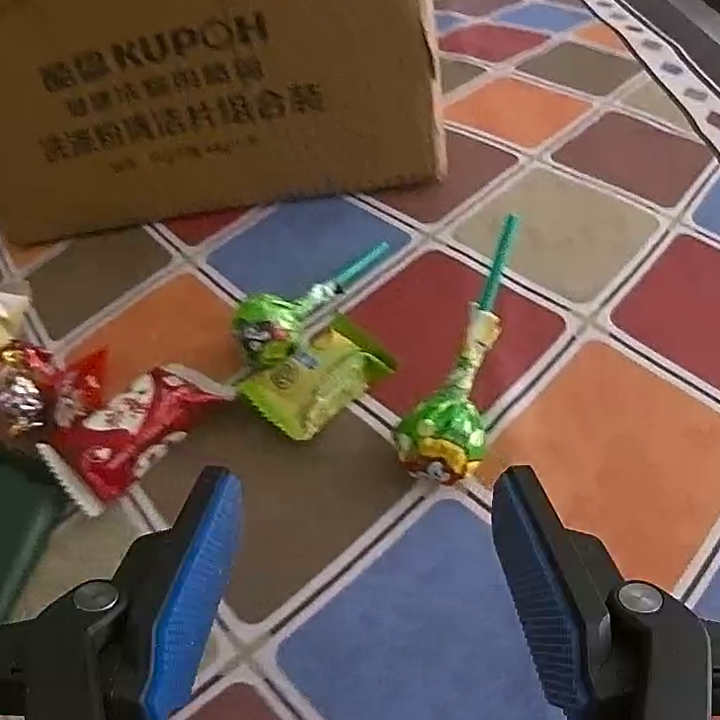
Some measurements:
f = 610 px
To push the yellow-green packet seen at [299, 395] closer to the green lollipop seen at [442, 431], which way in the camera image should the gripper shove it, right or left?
right
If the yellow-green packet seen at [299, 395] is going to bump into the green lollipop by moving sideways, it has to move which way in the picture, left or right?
right
